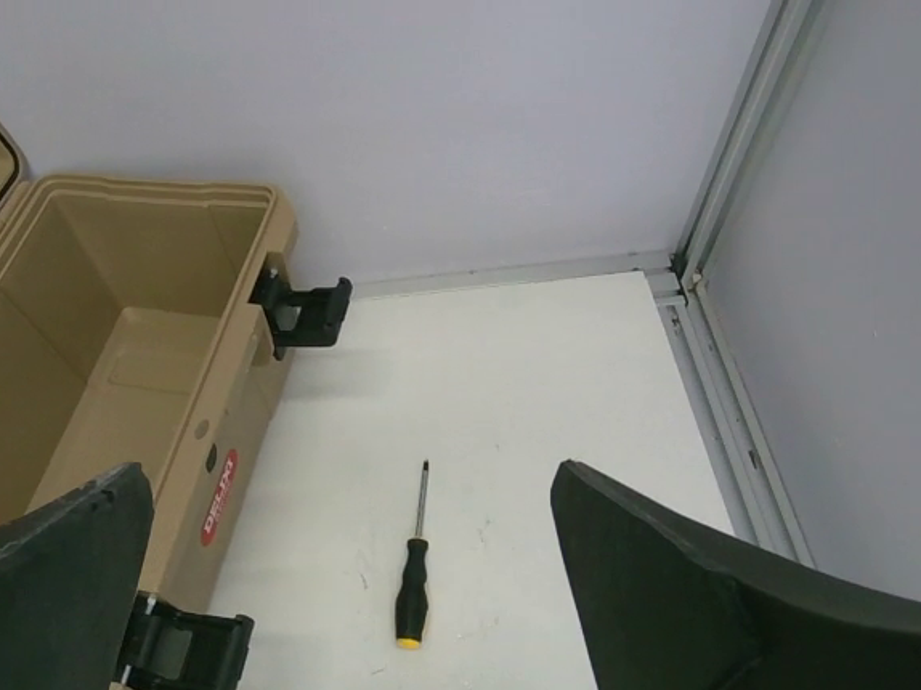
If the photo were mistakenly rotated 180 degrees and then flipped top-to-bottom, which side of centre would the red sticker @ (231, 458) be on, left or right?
Right.
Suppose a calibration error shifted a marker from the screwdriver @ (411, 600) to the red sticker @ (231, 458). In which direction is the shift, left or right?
Left.
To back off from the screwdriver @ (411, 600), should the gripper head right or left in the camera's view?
Left.
